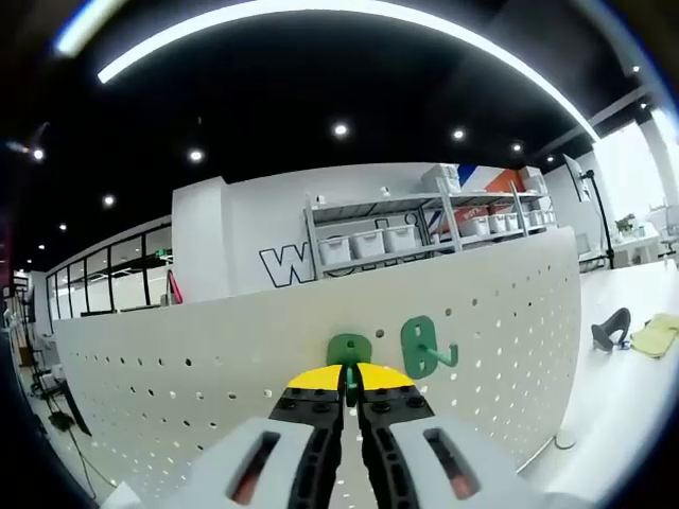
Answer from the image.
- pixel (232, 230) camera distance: 2.4 m
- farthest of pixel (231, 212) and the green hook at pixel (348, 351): Pixel (231, 212)
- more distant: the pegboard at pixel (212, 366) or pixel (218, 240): Pixel (218, 240)
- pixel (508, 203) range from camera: 3.0 m
